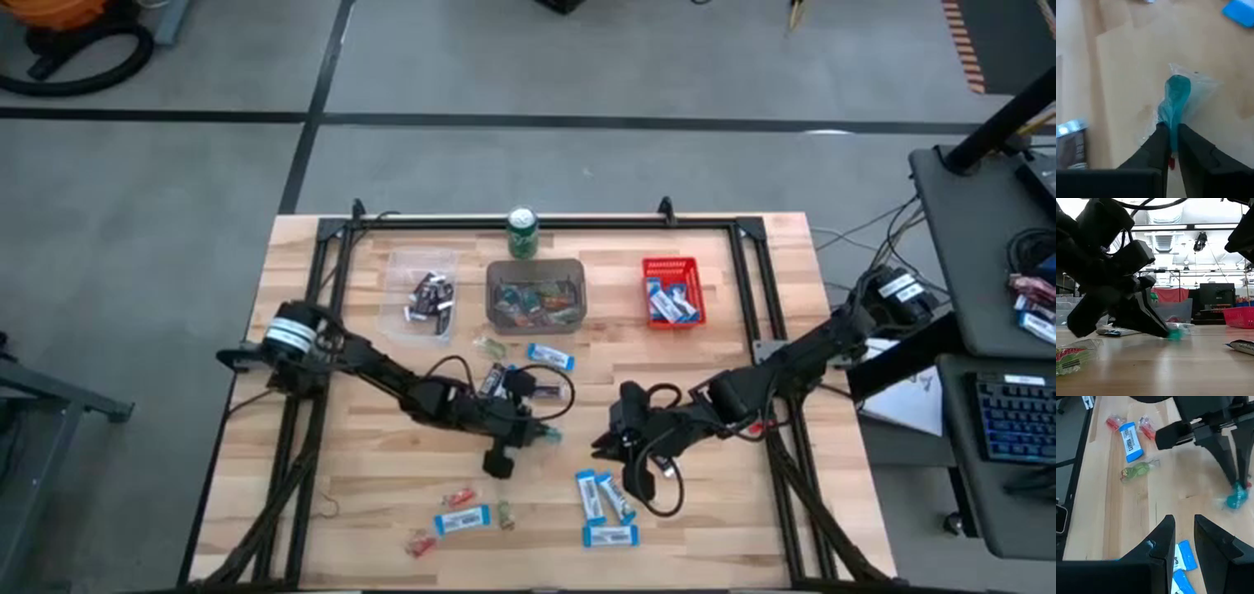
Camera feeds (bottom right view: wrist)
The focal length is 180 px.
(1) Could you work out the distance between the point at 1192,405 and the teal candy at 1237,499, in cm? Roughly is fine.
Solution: The teal candy at 1237,499 lies at a distance from the point at 1192,405 of about 12 centimetres.
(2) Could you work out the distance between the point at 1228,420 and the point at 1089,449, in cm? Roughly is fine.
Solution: The point at 1089,449 lies at a distance from the point at 1228,420 of about 29 centimetres.
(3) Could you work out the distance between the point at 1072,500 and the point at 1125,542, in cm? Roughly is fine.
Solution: The point at 1125,542 lies at a distance from the point at 1072,500 of about 14 centimetres.
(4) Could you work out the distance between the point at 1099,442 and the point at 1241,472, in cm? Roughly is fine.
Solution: The point at 1241,472 lies at a distance from the point at 1099,442 of about 29 centimetres.
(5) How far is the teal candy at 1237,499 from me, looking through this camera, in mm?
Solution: From where the picture was taken, the teal candy at 1237,499 is about 210 millimetres away.
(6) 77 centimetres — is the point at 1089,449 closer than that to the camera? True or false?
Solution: True
